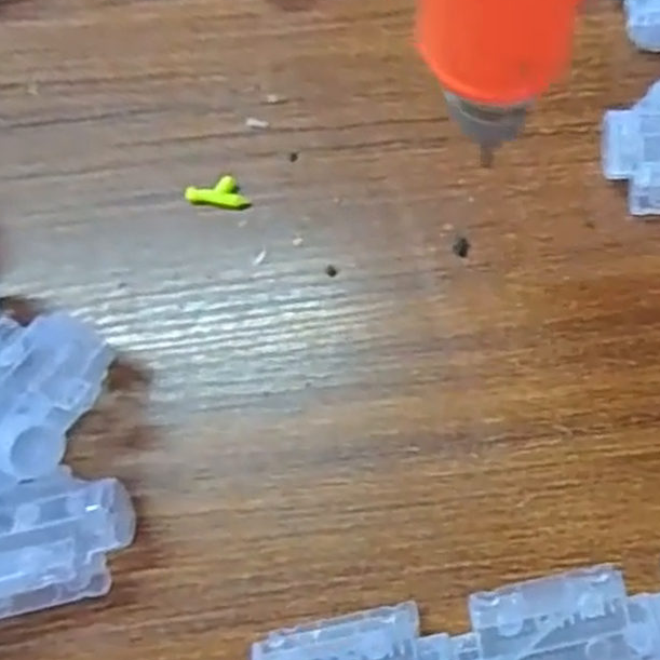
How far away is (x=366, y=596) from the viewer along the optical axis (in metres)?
0.283

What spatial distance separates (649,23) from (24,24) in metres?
0.241

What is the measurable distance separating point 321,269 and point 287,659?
14.1 cm

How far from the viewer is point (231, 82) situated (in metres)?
0.344

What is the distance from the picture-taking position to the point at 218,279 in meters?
0.323

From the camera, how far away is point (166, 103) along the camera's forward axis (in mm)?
344

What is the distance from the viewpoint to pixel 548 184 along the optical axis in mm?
312

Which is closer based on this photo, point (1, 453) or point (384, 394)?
point (1, 453)

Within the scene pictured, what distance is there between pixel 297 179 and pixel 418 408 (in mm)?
100

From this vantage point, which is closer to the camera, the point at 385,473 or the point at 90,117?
the point at 385,473

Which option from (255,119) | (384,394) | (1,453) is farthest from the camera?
(255,119)

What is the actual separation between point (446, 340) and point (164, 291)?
4.19 inches

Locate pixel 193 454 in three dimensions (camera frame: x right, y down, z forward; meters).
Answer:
(-0.047, 0.047, 0.310)

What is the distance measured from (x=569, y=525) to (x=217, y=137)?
7.80 inches

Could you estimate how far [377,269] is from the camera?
0.313m

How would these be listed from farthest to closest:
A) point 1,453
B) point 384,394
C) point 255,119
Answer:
point 255,119 → point 384,394 → point 1,453

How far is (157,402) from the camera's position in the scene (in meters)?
0.316

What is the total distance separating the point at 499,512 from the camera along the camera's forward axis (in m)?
0.282

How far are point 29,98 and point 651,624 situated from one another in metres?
0.301

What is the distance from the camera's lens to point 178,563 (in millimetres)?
297

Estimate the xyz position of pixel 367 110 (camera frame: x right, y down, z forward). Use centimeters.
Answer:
(1.7, -8.4, 33.4)

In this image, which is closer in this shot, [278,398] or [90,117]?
[278,398]

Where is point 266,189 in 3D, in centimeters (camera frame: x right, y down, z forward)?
(-2.1, -5.1, 32.7)
